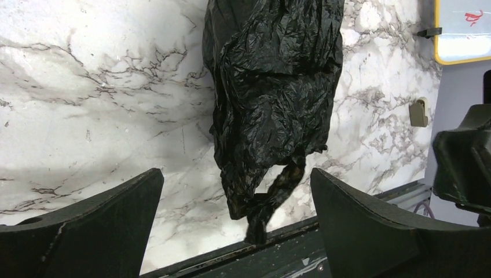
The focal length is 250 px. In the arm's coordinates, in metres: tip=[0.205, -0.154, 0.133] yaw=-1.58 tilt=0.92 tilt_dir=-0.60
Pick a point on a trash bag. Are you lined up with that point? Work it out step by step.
Trash bag: at (273, 40)
Going straight down, the gripper lands at: (165, 146)
Error right in the image ≈ 0.079 m
Error up in the image ≈ 0.099 m
Image right, in the arm's axes = (cos(yaw), sin(yaw)) = (cos(-1.58), sin(-1.58)) = (-0.009, -1.000)
Image up, in the arm's axes = (-sin(yaw), cos(yaw)) = (1.000, -0.009)
Move = error right × image right + error up × image up = 0.079 × (-0.009, -1.000) + 0.099 × (1.000, -0.009) = (0.098, -0.080) m
Target = tip + move = (0.205, -0.154) + (0.098, -0.080) = (0.303, -0.234) m
Distance to move = √(0.098² + (-0.080)²) = 0.127 m
Lined up (within 0.02 m)? 0.127 ≥ 0.02, so no
